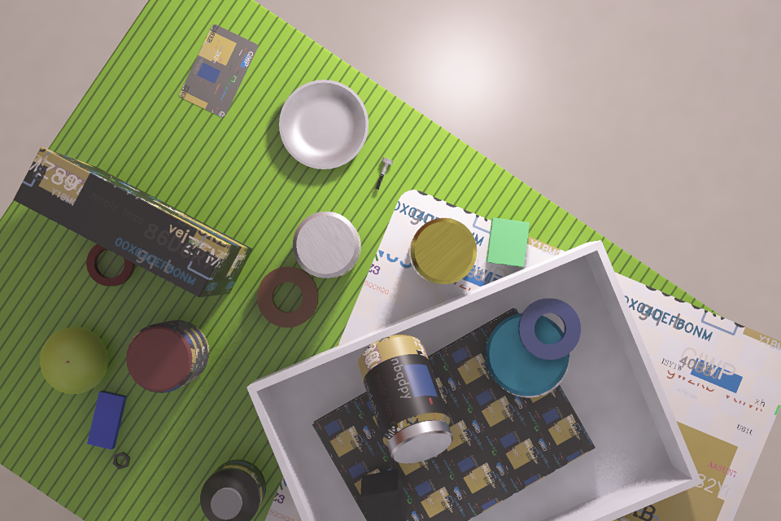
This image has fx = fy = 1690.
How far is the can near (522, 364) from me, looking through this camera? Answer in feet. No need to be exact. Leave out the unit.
6

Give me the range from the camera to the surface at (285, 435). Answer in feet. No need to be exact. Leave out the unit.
6

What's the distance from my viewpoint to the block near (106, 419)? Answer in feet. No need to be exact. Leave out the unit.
6

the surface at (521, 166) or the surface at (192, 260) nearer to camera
surface at (192, 260)

